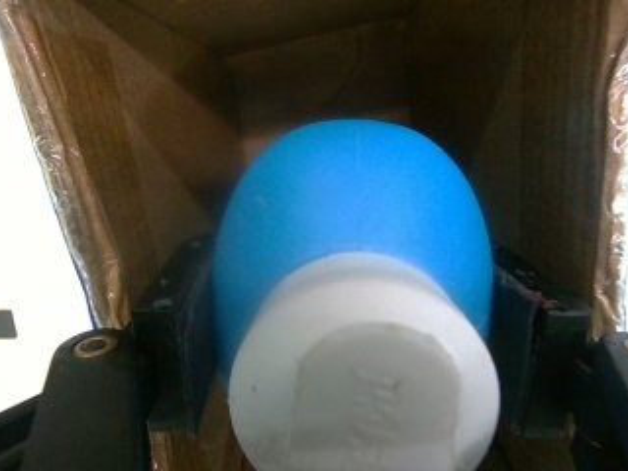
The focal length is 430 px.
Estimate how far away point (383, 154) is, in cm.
7.7
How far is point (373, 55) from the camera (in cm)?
21.0
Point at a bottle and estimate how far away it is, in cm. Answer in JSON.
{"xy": [314, 238], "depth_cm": 7.1}
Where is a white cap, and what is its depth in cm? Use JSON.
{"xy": [364, 385], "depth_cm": 5.3}
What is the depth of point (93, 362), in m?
0.06
